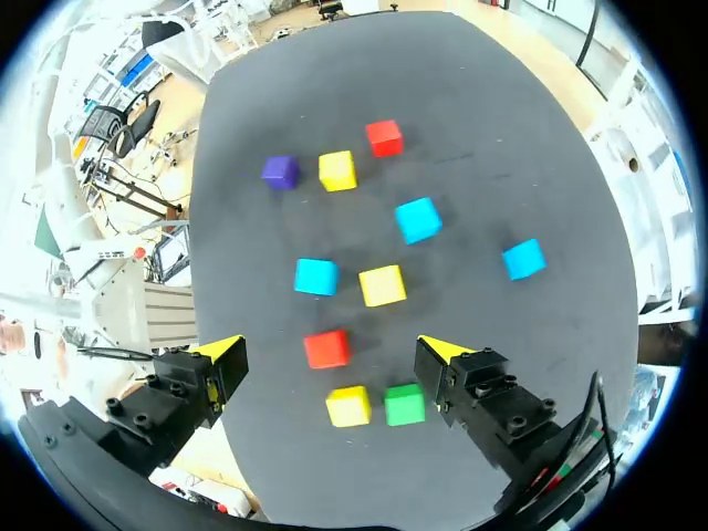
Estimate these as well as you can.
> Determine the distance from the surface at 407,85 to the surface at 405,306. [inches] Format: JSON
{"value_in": 12.0}
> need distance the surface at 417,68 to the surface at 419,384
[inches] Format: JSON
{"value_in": 17.2}
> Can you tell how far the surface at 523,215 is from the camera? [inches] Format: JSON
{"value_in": 7.9}
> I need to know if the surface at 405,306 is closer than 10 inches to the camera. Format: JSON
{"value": true}
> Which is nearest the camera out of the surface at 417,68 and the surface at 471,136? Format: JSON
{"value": "surface at 471,136"}
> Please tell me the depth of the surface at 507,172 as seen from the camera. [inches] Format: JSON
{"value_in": 8.4}
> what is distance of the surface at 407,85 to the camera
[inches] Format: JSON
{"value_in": 10.3}
